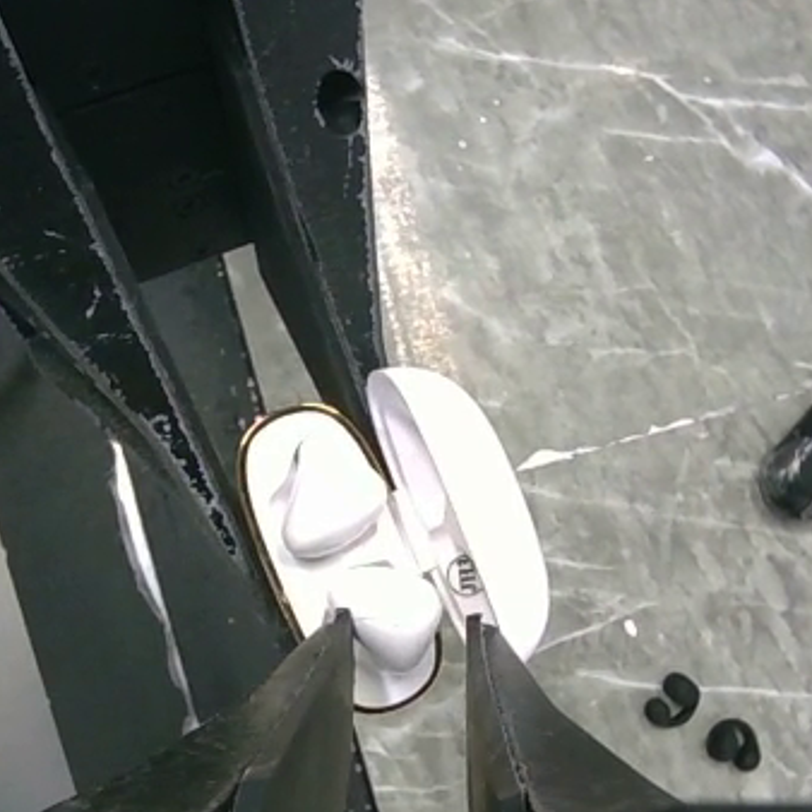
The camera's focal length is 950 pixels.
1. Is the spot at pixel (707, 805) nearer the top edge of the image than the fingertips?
No.
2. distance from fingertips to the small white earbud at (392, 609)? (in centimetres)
It's 0.6 cm.
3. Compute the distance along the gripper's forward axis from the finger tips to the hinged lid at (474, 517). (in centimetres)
Roughly 1.2 cm ahead of the tips.
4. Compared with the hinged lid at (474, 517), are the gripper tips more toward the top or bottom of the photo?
The gripper tips are nearer the bottom of the photo than the hinged lid at (474, 517).
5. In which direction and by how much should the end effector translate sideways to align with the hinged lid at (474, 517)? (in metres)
Just about 0.011 m to the right.
